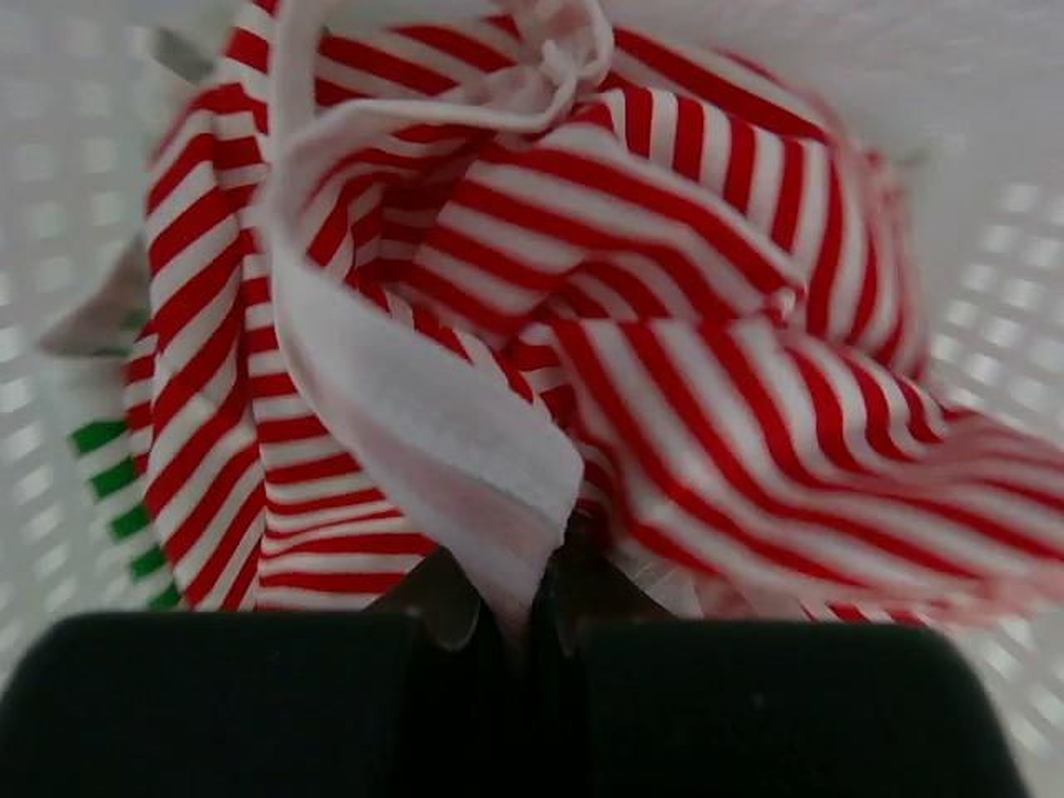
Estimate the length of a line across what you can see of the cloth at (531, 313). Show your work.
Physical size ~ 16.9 cm
Endpoints: (151, 309), (921, 318)
Apparent size = sqrt((921 - 151)**2 + (318 - 309)**2) = 770 px
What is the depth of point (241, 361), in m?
0.14
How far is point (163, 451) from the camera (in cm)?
14.5
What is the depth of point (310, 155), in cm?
12.8
